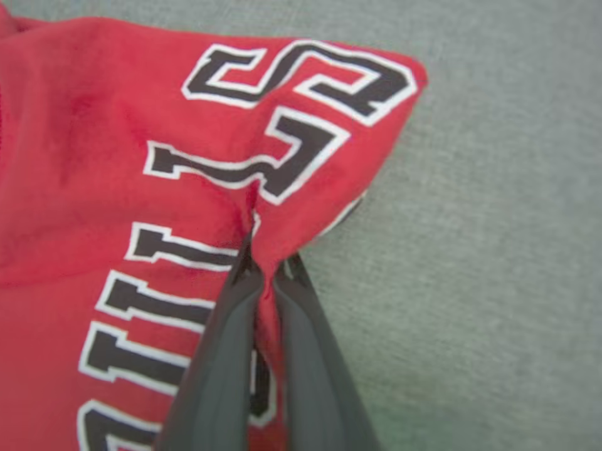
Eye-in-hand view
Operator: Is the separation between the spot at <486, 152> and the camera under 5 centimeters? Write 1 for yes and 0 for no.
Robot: 0
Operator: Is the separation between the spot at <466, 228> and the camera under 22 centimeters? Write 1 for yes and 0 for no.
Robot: 1
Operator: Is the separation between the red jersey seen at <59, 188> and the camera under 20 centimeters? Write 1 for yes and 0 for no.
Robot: 1
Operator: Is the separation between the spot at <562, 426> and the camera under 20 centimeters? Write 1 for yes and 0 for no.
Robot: 1
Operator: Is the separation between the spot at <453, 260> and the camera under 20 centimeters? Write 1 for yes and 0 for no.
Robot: 1
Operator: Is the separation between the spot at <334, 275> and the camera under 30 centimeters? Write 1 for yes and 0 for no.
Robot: 1
